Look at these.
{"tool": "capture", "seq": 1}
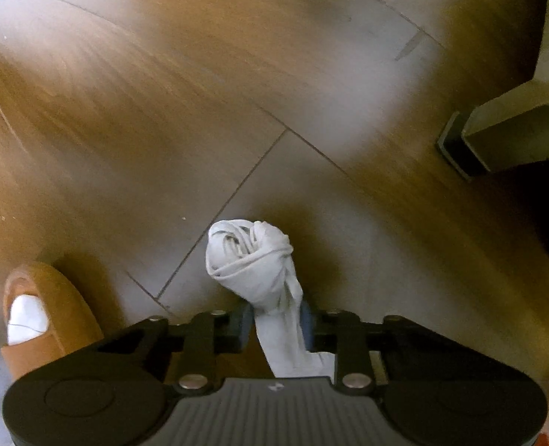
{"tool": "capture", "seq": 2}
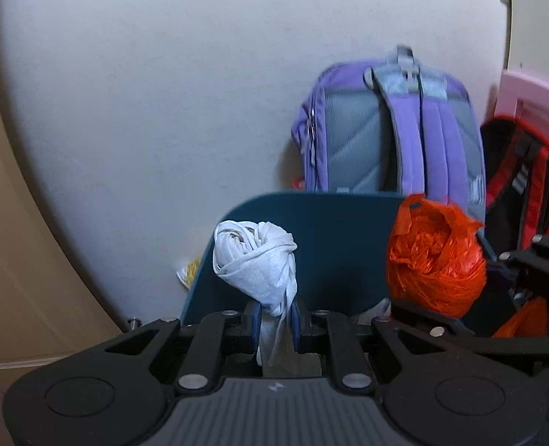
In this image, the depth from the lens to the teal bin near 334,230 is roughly 0.267 meters.
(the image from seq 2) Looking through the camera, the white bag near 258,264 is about 0.135 meters away.
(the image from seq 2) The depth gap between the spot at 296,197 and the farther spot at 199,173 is 0.239 meters.
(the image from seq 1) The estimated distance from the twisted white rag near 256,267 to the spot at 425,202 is 0.111 meters.
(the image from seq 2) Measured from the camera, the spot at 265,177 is 0.517 meters away.
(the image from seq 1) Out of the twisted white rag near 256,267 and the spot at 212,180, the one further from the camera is the spot at 212,180.
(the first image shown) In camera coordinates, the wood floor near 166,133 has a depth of 0.164 meters.
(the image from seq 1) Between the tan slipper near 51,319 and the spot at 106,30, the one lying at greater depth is the spot at 106,30.
